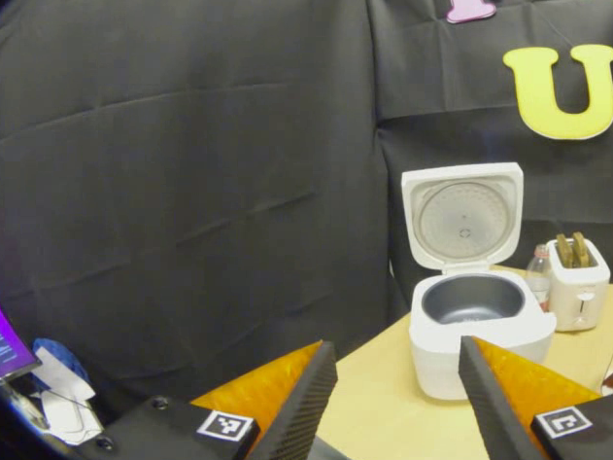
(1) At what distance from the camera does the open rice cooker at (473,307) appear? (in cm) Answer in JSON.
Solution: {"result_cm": 64.6}
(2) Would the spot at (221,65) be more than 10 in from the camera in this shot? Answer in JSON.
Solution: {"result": true}
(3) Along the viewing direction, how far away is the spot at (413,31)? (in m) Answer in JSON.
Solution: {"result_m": 0.896}
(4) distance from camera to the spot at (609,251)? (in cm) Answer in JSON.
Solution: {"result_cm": 60.2}
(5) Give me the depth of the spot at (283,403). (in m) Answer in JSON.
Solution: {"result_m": 0.098}
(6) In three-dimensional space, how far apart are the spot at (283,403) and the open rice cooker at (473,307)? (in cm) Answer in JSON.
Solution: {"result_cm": 69.6}
